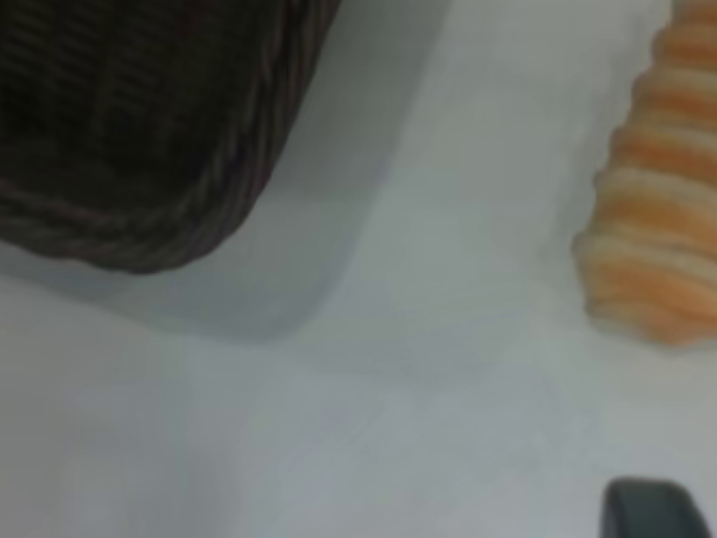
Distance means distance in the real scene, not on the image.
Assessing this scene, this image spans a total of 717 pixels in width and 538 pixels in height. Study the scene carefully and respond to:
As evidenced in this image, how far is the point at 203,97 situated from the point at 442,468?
14.8 centimetres

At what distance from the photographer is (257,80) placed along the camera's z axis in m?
0.356

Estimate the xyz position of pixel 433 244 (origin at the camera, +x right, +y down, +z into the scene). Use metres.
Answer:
(0.025, -0.008, 0.431)

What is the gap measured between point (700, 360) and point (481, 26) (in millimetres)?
136

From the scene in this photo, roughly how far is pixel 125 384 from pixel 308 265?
7.2cm

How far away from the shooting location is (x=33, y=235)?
0.365 meters

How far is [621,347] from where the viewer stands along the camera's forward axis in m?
0.409

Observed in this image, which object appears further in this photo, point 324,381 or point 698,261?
point 324,381

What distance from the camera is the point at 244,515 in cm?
41.8

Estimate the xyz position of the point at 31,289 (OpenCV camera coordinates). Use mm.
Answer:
(-113, 7, 455)

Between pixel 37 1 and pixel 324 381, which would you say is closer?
pixel 324 381

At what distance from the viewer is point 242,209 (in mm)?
360

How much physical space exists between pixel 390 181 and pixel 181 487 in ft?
0.399

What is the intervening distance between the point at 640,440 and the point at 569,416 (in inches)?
0.88

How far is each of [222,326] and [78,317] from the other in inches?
2.02

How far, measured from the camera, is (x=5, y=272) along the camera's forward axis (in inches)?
18.07

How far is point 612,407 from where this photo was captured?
0.405m

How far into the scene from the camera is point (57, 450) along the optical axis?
17.19 inches

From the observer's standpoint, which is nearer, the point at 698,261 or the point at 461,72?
the point at 698,261

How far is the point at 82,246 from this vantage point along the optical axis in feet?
1.177

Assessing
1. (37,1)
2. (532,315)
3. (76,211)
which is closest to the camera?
(76,211)

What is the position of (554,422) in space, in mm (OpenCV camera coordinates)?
(61, 48, 407)

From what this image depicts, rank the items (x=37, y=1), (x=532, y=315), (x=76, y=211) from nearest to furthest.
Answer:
(x=76, y=211) → (x=532, y=315) → (x=37, y=1)
